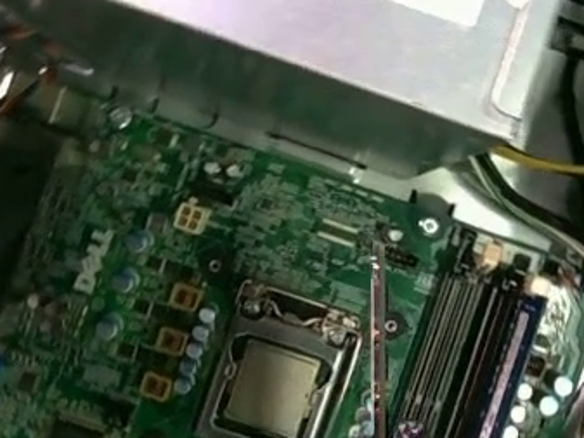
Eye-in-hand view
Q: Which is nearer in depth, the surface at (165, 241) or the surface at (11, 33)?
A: surface at (11, 33)
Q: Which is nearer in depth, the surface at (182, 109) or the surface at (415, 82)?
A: surface at (415, 82)
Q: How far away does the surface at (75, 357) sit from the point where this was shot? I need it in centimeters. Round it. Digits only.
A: 28
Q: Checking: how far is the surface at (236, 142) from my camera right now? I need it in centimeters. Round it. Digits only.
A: 28
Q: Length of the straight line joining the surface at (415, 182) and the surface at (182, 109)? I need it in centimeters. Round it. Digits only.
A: 10
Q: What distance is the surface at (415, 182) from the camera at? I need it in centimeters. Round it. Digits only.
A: 29
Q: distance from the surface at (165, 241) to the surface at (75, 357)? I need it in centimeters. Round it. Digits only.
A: 6
